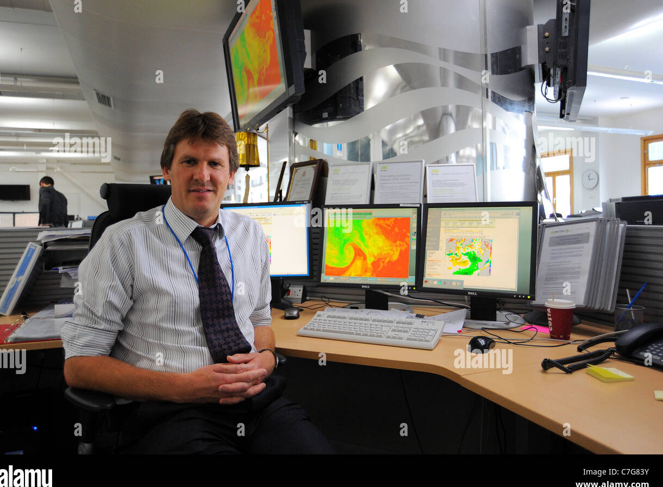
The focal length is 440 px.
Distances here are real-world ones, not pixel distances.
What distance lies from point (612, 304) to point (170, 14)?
411 cm

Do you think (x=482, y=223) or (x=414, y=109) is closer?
(x=482, y=223)

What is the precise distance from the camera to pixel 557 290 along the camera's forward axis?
1.64 metres

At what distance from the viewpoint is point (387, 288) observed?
6.02 ft

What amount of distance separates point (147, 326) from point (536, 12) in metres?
4.51

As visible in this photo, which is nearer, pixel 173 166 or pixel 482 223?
pixel 173 166

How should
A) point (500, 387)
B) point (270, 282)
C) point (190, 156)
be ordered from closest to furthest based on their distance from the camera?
point (500, 387) → point (190, 156) → point (270, 282)

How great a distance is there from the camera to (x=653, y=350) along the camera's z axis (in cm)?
124

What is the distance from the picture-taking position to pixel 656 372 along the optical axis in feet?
3.87

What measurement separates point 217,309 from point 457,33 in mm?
2327

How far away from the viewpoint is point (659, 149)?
30.2 feet

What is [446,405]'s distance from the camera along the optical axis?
6.74ft

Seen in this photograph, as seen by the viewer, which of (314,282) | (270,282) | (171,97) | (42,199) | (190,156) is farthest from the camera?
(42,199)

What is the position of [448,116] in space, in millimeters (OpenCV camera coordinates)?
(720, -785, 2733)

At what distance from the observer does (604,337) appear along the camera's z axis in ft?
4.64

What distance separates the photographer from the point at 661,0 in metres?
4.13

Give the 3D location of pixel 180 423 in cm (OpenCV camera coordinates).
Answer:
(-40, 48, 115)

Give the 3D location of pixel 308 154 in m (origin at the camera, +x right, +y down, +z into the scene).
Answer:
(-0.18, -0.68, 3.36)

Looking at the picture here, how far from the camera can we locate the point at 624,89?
788 cm

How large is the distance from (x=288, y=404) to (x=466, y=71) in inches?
89.7

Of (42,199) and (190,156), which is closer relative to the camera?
(190,156)

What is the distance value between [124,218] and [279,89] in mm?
1389

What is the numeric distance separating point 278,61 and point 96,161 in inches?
507
